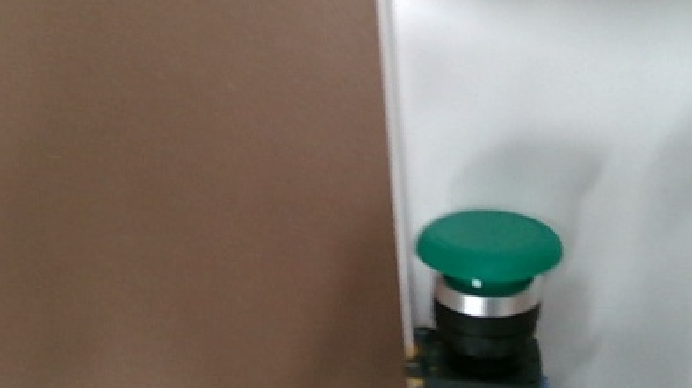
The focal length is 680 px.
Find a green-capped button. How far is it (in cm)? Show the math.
Pixel: (489, 251)
Edges: (418, 237), (554, 265)
Apparent size = sqrt((554 - 418)**2 + (265 - 237)**2) = 139 px
Actual size ~ 3.5 cm
Depth = focal length * actual size / apparent size = 680 * 3.5 / 139 = 17.1 cm
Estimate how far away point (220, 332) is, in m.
0.311
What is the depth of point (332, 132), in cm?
28.0
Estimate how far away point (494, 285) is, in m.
0.166
